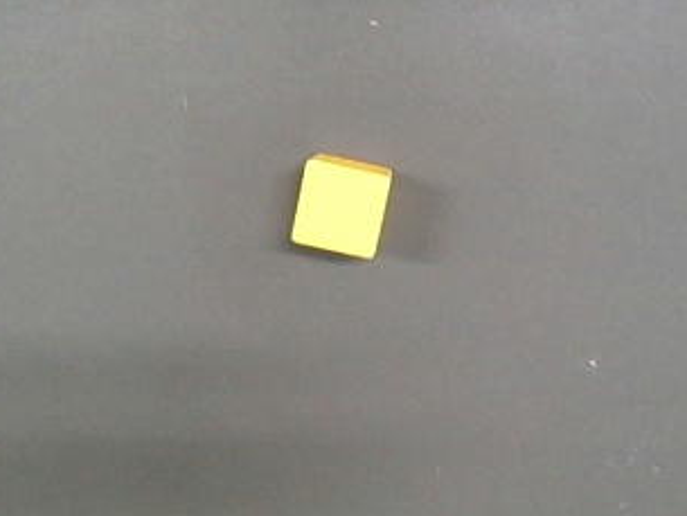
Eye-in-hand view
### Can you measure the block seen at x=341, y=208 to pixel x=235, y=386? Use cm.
15.4

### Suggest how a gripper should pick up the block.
Grip it by two opposite sides.

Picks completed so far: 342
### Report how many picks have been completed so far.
So far, 342 picks have been completed.

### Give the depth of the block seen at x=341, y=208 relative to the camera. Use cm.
50.4

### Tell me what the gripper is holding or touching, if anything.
No gripper is visible in the photo, and nothing is seen being held or touched.

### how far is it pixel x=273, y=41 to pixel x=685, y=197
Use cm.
27.4

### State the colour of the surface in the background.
The surface is grey.

